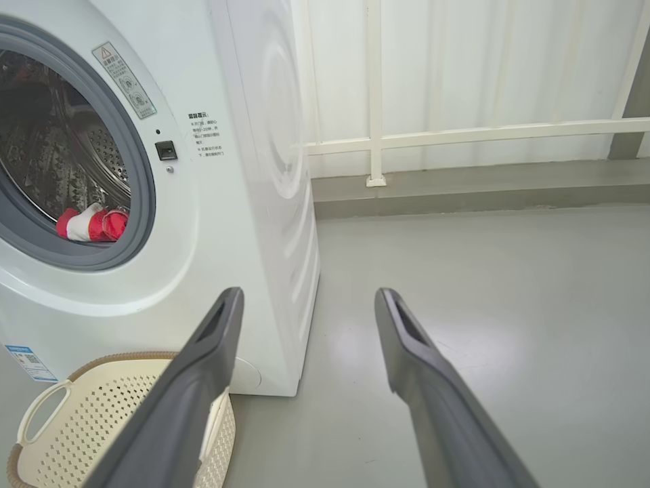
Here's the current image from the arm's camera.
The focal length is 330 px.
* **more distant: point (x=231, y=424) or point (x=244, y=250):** point (x=231, y=424)
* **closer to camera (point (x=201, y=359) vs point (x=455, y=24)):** point (x=201, y=359)
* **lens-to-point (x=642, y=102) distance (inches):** 43.5
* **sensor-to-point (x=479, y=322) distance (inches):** 28.6
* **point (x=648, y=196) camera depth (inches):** 41.5
